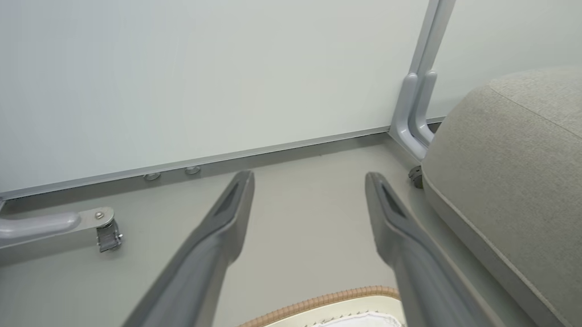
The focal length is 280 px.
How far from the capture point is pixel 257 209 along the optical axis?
65.0 centimetres

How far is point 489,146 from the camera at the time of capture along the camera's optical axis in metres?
0.43

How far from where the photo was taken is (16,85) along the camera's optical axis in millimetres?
452

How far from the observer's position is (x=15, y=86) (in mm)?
452

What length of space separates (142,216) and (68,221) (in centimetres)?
14.1

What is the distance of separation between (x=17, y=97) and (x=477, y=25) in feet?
3.27

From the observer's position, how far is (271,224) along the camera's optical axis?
0.62 metres

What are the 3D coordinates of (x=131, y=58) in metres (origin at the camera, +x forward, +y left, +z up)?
(0.485, 0.274, 0.182)

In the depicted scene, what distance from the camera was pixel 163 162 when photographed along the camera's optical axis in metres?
0.64

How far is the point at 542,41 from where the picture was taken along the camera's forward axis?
2.604ft

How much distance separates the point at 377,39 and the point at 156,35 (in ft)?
1.48

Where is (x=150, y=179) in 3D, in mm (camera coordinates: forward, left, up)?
(712, 352, -41)

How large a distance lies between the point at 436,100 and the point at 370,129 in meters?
0.23

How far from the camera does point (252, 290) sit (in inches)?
19.87

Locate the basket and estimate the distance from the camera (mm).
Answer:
(301, 311), 344 mm

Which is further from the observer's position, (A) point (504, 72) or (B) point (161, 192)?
(A) point (504, 72)

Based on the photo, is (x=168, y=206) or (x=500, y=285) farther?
(x=168, y=206)

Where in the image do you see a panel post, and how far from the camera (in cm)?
(421,111), 79.1 cm

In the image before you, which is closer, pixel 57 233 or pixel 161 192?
pixel 57 233
